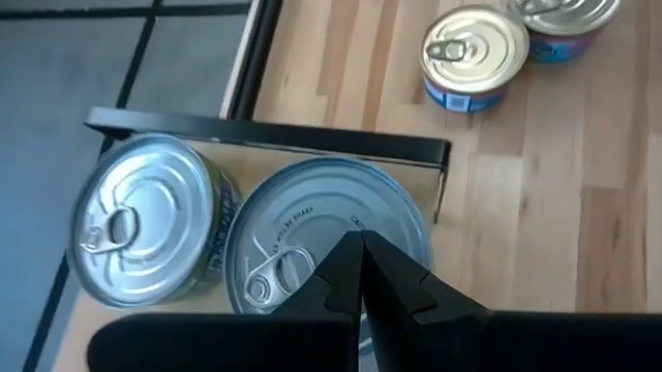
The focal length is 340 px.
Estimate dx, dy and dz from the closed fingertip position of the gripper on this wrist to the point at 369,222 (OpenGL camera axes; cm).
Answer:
(0.4, 0.6, -2.1)

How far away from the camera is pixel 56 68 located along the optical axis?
1.831m

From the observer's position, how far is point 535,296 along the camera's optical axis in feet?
0.861

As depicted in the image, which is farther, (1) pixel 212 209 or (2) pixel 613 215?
(2) pixel 613 215

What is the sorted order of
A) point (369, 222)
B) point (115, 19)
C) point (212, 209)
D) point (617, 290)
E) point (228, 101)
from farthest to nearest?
point (115, 19), point (228, 101), point (617, 290), point (212, 209), point (369, 222)

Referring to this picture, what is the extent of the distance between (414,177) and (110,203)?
23.6cm

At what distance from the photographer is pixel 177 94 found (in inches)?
61.06

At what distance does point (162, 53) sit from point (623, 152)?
1.857 metres

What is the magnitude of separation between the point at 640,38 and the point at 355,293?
37.6cm

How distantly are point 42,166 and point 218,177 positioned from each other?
2.061 meters

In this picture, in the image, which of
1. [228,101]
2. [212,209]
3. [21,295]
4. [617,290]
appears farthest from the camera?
[21,295]

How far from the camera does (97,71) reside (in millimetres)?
1734

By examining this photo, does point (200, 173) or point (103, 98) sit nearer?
point (200, 173)

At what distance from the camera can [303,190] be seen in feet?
0.463

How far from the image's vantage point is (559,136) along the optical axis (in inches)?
11.26

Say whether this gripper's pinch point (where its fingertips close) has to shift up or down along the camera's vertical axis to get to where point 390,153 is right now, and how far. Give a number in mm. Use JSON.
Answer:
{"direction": "up", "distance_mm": 33}

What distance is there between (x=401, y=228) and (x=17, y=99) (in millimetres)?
2547

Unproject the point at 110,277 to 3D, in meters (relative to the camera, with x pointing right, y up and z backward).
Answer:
(-0.106, -0.042, -0.158)

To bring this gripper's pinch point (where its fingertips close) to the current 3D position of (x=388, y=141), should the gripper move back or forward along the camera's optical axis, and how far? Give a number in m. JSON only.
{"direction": "forward", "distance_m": 0.026}

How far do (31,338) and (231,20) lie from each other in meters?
1.655

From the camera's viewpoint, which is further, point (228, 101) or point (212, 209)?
point (228, 101)

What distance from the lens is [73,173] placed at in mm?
1601

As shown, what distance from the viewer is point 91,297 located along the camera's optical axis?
15.7 cm

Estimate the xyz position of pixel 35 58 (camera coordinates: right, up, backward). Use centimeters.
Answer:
(-171.0, 75.2, -190.6)

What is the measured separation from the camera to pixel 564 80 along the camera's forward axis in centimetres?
29.6

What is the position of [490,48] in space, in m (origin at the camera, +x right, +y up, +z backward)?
(0.132, 0.118, -0.278)

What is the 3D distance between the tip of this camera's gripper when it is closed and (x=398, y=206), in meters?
0.027
